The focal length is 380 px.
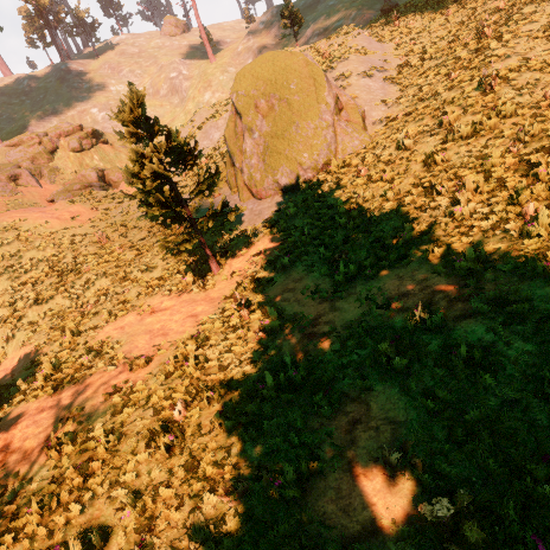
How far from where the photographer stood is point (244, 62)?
44277 millimetres

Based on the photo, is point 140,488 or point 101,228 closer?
point 140,488

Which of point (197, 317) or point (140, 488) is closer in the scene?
point (140, 488)

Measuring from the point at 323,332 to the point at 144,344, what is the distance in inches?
220

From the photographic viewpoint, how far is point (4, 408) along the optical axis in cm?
1016

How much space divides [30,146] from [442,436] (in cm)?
3902

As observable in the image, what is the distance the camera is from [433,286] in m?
7.56

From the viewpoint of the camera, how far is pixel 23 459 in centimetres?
750

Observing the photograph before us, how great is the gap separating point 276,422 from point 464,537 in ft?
9.79

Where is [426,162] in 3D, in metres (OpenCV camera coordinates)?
(4.47, -3.29, 11.69)

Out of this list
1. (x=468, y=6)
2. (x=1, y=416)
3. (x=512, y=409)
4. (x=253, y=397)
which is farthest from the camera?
(x=468, y=6)

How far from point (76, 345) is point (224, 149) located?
41.2 ft

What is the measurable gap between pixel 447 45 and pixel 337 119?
8.56m

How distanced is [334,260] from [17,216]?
18117 millimetres

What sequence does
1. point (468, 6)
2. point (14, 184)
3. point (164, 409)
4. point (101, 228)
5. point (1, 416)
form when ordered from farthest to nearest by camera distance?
1. point (14, 184)
2. point (468, 6)
3. point (101, 228)
4. point (1, 416)
5. point (164, 409)

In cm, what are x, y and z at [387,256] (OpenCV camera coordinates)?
(266, -41, 921)

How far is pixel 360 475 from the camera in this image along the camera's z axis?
4942 millimetres

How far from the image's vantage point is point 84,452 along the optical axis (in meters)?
6.90

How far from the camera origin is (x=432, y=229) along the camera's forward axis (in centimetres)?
937

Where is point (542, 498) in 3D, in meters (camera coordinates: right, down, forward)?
(2.85, 2.40, 4.02)

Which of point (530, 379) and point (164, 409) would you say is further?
point (164, 409)

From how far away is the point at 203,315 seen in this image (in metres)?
11.1

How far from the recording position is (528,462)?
4298mm
